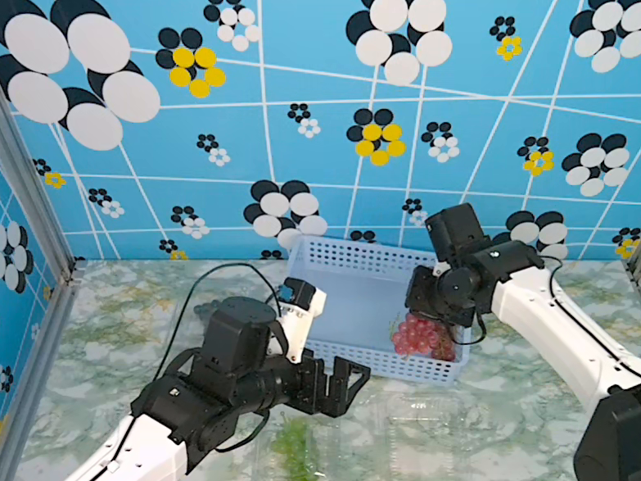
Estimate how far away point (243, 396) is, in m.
0.623
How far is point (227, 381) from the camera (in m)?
0.584
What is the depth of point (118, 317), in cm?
115.1
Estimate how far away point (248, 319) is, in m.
0.583
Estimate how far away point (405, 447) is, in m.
0.976
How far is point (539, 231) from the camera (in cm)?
120.9
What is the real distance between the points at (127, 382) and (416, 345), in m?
0.507
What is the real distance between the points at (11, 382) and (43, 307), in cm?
18.2
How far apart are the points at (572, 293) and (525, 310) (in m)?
0.603
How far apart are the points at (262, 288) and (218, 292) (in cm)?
8.6
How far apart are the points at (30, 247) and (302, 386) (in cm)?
73.5
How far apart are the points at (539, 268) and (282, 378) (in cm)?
31.1
